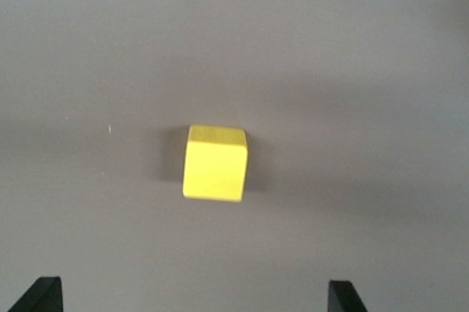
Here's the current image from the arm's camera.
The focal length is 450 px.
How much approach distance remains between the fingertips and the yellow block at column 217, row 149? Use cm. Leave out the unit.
21.0
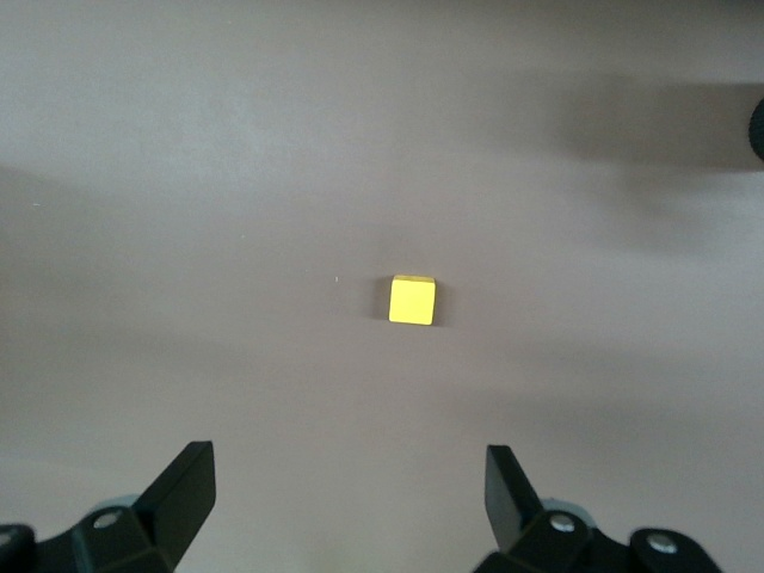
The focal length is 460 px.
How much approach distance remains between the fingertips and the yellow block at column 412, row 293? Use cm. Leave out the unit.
37.3
